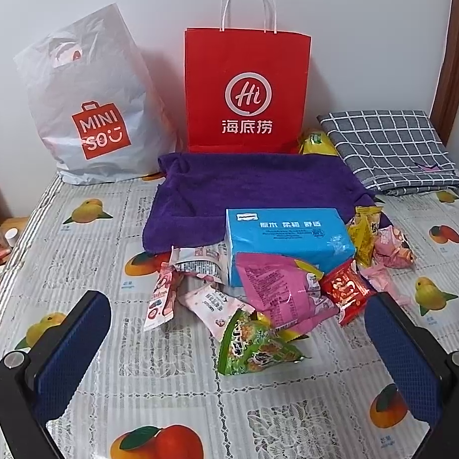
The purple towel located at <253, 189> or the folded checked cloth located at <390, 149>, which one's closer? The purple towel.
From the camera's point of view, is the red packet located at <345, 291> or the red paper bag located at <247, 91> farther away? The red paper bag.
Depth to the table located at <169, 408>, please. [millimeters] About 237 millimeters.
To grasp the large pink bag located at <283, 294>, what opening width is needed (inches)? About 2.7 inches.
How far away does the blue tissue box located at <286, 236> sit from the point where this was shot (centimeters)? About 36.3 centimeters.
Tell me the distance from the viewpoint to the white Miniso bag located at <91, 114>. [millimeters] About 468 millimeters.
